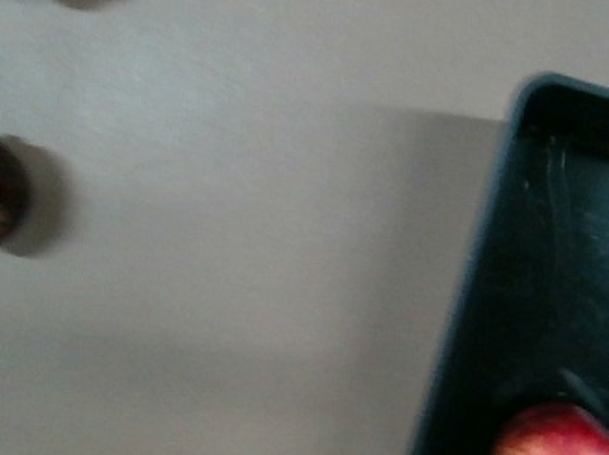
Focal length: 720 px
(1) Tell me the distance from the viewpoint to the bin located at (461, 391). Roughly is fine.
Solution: 38 centimetres
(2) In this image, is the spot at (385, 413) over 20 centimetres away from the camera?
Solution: Yep
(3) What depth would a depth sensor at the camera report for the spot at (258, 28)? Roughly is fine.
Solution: 39 centimetres
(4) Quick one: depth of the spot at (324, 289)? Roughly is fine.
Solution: 39 centimetres
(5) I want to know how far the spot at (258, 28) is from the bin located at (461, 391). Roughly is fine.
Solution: 22 centimetres
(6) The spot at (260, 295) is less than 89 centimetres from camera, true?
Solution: Yep
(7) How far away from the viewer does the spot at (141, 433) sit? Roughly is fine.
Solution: 42 centimetres
